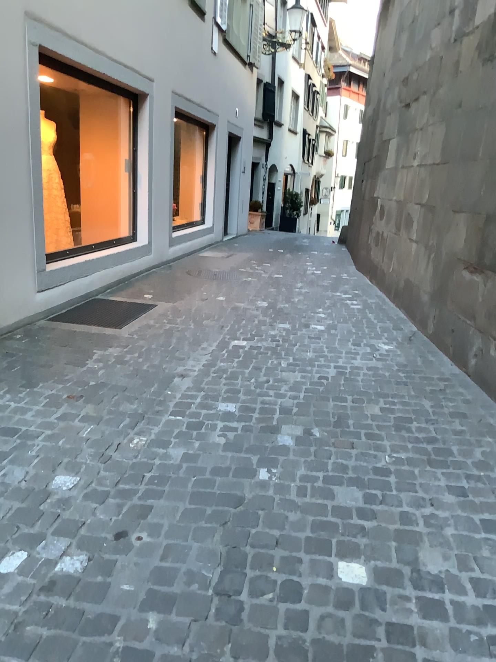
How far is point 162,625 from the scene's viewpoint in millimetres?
1548

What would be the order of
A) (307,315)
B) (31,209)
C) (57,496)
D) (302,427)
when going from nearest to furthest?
(57,496) < (302,427) < (31,209) < (307,315)

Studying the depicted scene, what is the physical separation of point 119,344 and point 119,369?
1.70ft

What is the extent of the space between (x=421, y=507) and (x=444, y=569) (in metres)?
0.35

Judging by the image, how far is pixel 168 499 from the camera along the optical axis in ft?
7.06

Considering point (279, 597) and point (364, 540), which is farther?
point (364, 540)

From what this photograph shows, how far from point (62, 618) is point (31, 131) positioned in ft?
11.0

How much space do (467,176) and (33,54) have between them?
10.8 feet

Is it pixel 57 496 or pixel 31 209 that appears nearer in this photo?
pixel 57 496

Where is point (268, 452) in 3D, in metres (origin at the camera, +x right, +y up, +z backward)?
(0.10, -0.59, -2.53)

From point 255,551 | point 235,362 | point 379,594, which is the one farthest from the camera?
point 235,362

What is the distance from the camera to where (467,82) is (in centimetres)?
410

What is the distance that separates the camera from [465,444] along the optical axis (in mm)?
2607

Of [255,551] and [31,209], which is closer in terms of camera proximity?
[255,551]

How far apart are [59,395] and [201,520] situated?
1.36 m

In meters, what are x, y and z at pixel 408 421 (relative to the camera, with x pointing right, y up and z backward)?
(0.84, -0.51, -2.86)

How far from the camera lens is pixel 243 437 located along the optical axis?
2678 millimetres

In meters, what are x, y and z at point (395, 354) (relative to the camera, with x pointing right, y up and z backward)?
(1.05, -0.22, -3.89)

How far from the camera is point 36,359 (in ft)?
11.6

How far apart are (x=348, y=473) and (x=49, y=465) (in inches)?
50.4

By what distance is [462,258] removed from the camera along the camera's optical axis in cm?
389

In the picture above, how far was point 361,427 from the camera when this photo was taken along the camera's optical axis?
280 cm

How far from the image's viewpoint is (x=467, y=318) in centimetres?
370
